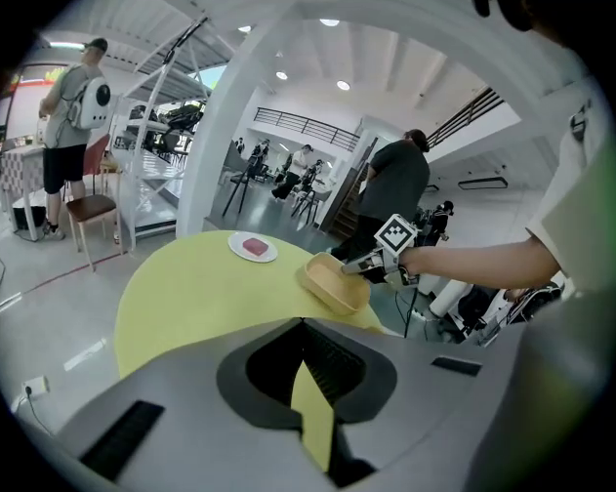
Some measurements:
Question: Q: distance between the container seen at (335, 281) and pixel (260, 250) in inches?
Answer: 9.3

Question: Find the depth of pixel (260, 250). Measure in inches.
Answer: 16.4

Question: What distance separates the container seen at (335, 281) from the camera in inches?
Answer: 16.2

Question: Where along the depth axis is pixel (311, 282), counting from the camera in inches?
Answer: 14.1

Question: Which is at less depth: pixel (272, 131) or pixel (332, 109)?
Answer: pixel (332, 109)

Question: Which has more distance from the camera: pixel (263, 147) or pixel (212, 333)?
Answer: pixel (263, 147)

